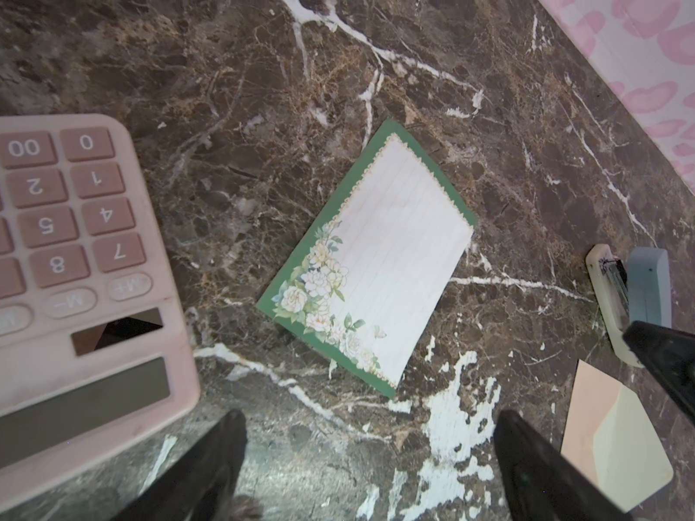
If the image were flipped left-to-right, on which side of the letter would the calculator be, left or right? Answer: Right.
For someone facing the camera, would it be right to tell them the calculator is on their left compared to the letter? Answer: No.
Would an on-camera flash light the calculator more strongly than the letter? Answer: Yes.
